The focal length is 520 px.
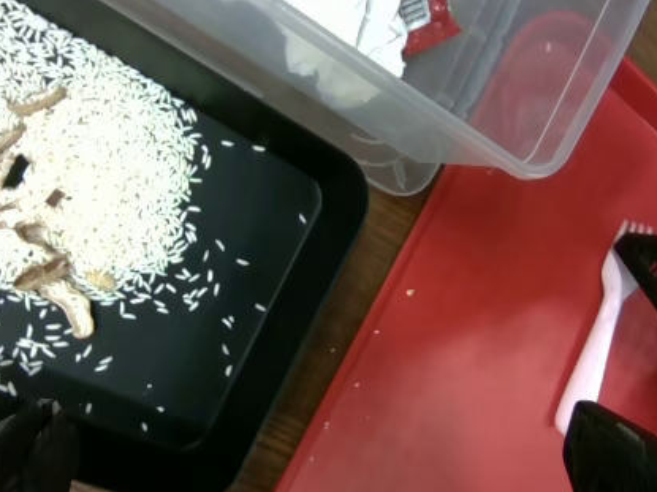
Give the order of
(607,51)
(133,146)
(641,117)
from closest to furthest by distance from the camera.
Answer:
1. (607,51)
2. (133,146)
3. (641,117)

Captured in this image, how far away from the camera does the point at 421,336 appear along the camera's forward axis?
31.9cm

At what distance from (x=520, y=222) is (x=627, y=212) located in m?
0.096

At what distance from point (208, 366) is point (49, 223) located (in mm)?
106

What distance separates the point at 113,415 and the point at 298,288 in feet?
0.376

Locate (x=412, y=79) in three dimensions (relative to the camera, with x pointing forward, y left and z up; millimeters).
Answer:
(299, -49, 97)

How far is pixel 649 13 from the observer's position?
0.366 m

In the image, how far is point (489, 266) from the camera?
333mm

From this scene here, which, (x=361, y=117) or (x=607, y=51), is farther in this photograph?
(x=361, y=117)

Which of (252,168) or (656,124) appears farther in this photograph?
(656,124)

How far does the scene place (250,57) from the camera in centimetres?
25.1

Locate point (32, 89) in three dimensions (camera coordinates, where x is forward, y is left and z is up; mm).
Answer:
(232, 136, 72)

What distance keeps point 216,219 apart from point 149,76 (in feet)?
0.252

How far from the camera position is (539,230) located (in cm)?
34.4

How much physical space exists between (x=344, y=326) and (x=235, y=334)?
65 mm

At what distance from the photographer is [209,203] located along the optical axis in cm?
26.7

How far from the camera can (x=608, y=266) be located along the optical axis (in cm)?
36.6

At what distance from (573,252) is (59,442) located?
1.132ft

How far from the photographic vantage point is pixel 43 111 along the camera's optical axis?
0.765 ft

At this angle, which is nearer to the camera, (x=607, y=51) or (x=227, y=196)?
(x=607, y=51)

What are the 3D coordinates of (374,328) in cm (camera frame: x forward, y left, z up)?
(30.7, -2.7, -4.9)

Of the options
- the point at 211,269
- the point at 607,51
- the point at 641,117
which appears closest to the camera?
the point at 607,51

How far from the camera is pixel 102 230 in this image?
247mm
